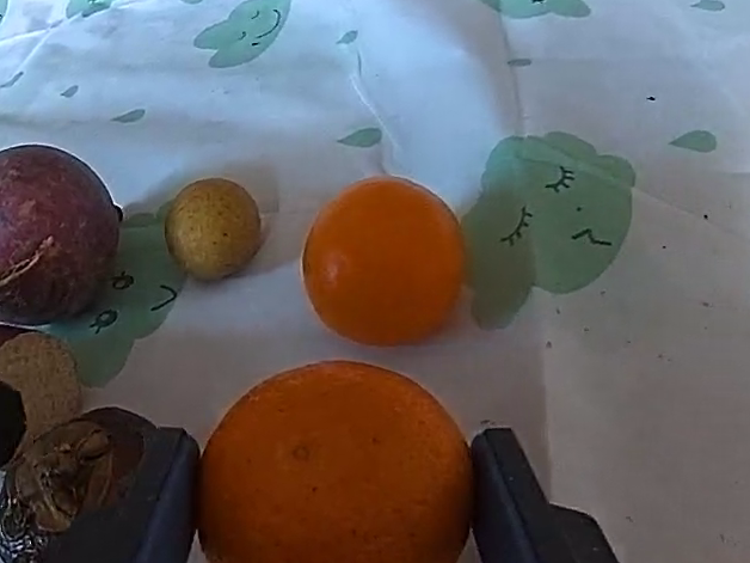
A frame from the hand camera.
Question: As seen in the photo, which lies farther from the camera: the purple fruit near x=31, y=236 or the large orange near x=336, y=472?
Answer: purple fruit

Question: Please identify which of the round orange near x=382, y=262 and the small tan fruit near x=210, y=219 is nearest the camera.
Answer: round orange

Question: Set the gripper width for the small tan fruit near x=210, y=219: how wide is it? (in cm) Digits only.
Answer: 2.4

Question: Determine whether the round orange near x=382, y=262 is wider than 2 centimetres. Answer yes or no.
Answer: yes

